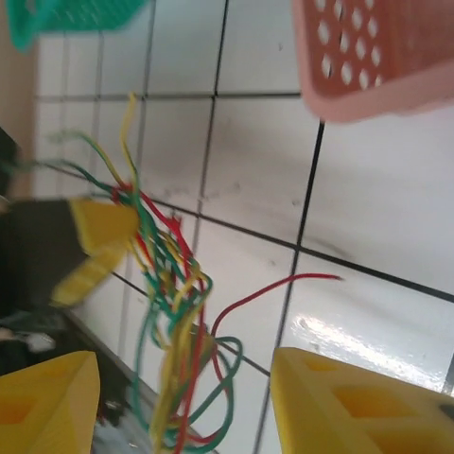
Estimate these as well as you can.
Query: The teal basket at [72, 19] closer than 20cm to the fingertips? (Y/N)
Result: N
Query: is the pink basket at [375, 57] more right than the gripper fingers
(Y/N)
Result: Y
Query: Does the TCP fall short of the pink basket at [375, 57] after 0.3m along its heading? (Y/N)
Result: N
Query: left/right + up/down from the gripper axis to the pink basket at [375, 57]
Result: 9.9cm to the right, 6.7cm up
